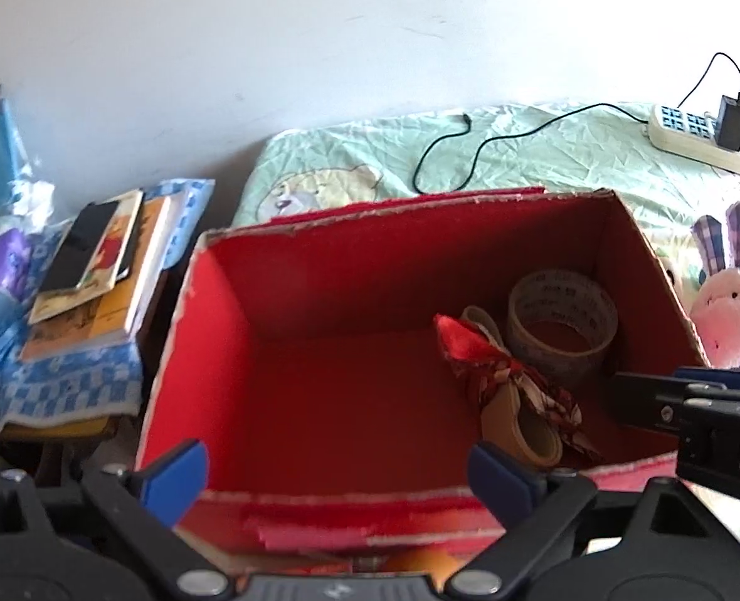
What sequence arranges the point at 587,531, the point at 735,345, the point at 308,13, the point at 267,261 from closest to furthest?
the point at 587,531 → the point at 735,345 → the point at 267,261 → the point at 308,13

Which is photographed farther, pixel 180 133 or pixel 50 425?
pixel 180 133

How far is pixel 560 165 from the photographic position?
1.733 feet

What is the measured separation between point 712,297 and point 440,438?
0.734 feet

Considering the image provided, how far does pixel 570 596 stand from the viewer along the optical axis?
51 millimetres

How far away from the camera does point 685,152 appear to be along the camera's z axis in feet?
1.665

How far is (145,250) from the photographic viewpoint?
53.2cm

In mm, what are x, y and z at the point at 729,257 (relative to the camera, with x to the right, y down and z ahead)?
(266, -37, 269)

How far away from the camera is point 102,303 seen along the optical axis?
1.577ft

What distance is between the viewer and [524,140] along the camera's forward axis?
57.2 cm

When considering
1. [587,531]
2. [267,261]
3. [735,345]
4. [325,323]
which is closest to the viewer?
[587,531]

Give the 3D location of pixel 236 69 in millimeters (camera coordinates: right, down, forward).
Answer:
(-189, -341, 604)

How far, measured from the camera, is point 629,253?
270 mm

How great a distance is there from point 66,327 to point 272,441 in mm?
327

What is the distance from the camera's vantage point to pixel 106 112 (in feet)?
2.066

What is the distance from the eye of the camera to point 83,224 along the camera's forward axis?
1.821ft

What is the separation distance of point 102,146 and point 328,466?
0.677m

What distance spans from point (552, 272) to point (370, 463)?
195 mm

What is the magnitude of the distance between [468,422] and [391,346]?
0.304 feet

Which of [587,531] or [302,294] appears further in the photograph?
[302,294]

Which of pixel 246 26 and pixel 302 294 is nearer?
pixel 302 294

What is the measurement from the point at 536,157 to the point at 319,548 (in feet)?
1.657

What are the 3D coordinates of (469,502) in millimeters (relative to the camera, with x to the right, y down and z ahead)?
(41, 81, 174)
